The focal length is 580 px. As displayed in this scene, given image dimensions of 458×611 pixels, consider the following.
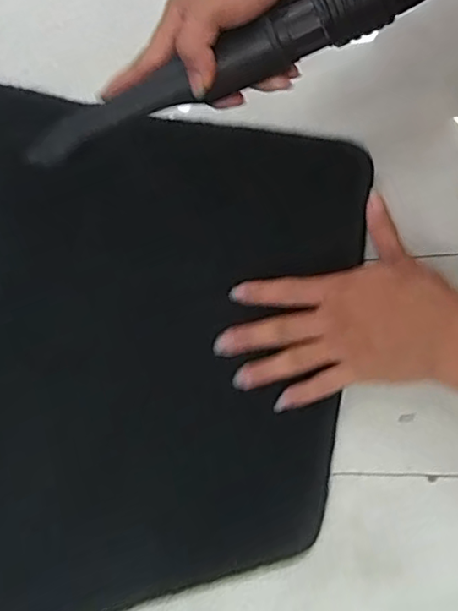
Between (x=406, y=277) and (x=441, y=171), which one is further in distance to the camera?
(x=441, y=171)

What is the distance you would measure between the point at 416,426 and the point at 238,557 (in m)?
0.16

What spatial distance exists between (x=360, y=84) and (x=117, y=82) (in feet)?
0.77

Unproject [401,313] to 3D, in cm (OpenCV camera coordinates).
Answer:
(11.9, 0.3, 40.0)

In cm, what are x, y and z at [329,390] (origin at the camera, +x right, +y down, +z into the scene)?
(7.7, 5.9, 45.9)

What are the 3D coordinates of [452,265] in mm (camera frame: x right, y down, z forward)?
(190, -35, 484)

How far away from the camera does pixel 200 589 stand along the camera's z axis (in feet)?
1.57

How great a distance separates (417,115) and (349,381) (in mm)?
247

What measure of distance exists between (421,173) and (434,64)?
0.11 m

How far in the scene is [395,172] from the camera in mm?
502

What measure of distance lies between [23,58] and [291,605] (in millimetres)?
519

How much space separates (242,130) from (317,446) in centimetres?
27.2

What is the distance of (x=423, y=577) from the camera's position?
0.47 metres

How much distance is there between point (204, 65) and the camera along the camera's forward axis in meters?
0.37

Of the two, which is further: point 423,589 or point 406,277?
point 423,589

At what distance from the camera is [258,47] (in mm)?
382

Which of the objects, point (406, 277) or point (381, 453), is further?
point (381, 453)

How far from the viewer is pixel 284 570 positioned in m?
0.47

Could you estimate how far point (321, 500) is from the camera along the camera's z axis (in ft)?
1.56

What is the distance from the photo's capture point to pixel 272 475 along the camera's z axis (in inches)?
19.02

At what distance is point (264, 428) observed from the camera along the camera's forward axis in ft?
1.59
